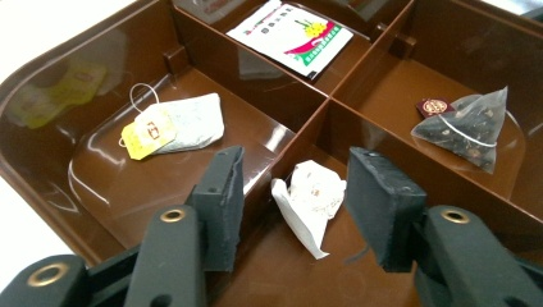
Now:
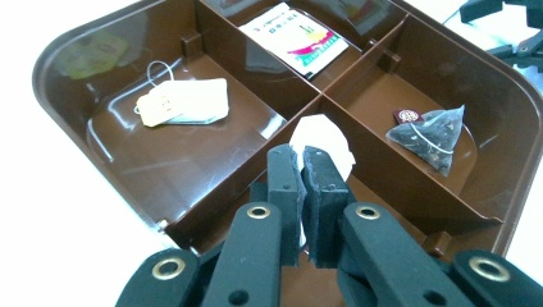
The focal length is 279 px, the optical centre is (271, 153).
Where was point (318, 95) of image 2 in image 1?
[325, 100]
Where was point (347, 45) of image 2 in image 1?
[352, 34]
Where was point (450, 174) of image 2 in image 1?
[496, 171]
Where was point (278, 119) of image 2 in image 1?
[283, 132]
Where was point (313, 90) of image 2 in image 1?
[318, 94]
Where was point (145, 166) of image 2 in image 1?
[136, 207]
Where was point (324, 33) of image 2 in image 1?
[324, 25]
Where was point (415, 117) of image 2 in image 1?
[443, 107]
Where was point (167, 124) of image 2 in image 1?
[156, 154]
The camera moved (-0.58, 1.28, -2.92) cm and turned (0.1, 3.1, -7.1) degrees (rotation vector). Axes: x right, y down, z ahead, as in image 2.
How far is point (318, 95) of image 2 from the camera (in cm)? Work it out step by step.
In image 1: (325, 100)
Lens distortion: small
With the camera's turn undone = (325, 100) rotated by (-0.1, -3.1, 7.1) degrees = (316, 107)
Shift in y = 107 − 95 = 12 px
Pixels from centre = 107 − 153 = -46 px
Depth = (focal length × move down − pixels from centre × move ahead) / shift = (279 × 1.28 − (-46) × (-2.92)) / 12 = (357.12 − 134.32) / 12 = 222.8 / 12 = 18.6 cm
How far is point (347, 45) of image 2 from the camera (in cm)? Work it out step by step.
In image 1: (352, 34)
Lens distortion: small
With the camera's turn undone = (352, 34) rotated by (-0.1, -3.1, 7.1) degrees = (350, 46)
Shift in x = 350 − 347 = 3 px, too small to triangulate
Depth ≈ 27.4 cm
